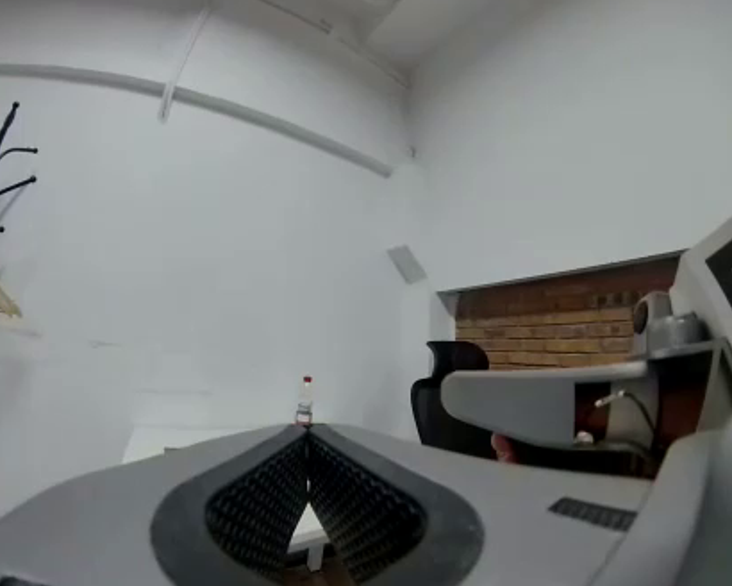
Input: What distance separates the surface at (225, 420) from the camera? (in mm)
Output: Roughly 904 mm.
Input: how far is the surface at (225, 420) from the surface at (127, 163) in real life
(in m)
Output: That's roughly 1.133 m.
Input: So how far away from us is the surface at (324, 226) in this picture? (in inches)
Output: I'd say 51.4 in.
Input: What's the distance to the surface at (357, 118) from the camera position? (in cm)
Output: 148.5 cm, roughly.
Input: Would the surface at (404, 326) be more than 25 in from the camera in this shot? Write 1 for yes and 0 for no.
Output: 1
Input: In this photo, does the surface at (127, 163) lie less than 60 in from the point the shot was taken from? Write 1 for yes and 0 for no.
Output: 1
